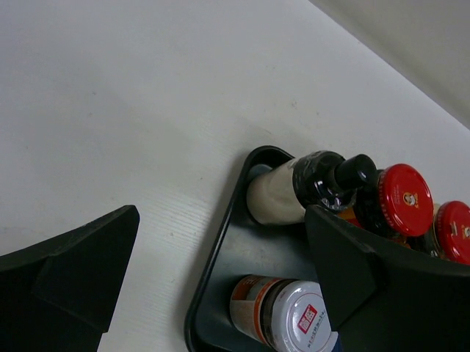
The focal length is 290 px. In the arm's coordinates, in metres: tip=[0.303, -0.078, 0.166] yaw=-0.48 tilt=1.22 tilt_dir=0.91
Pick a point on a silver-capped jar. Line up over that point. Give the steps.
Silver-capped jar: at (293, 323)
Spot straight below the gripper: (154, 237)
Offset right in the image ≈ 0.090 m
Offset up in the image ≈ -0.069 m
Image right, in the arm's axes = (cos(yaw), sin(yaw)) = (cos(-0.48), sin(-0.48)) = (0.887, -0.462)
Image up, in the arm's axes = (-sin(yaw), cos(yaw)) = (0.462, 0.887)
Move = offset right · image right + offset up · image up = 0.090 · (0.887, -0.462) + (-0.069) · (0.462, 0.887) = (0.048, -0.103) m
Goal = tip + move = (0.303, -0.078) + (0.048, -0.103) = (0.351, -0.181) m
Length of the move = √(0.048² + (-0.103)²) = 0.114 m
Lined up before moving (within 0.02 m)? 0.114 ≥ 0.02, so no
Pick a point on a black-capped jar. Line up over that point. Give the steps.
Black-capped jar: at (293, 190)
Spot straight below the gripper: (154, 237)
Offset right in the image ≈ 0.101 m
Offset up in the image ≈ 0.039 m
Image right, in the arm's axes = (cos(yaw), sin(yaw)) = (cos(-0.48), sin(-0.48)) = (0.887, -0.462)
Image up, in the arm's axes = (-sin(yaw), cos(yaw)) = (0.462, 0.887)
Move = offset right · image right + offset up · image up = 0.101 · (0.887, -0.462) + 0.039 · (0.462, 0.887) = (0.108, -0.012) m
Goal = tip + move = (0.303, -0.078) + (0.108, -0.012) = (0.411, -0.090) m
Length of the move = √(0.108² + (-0.012)²) = 0.109 m
Lined up before moving (within 0.02 m)? 0.109 ≥ 0.02, so no
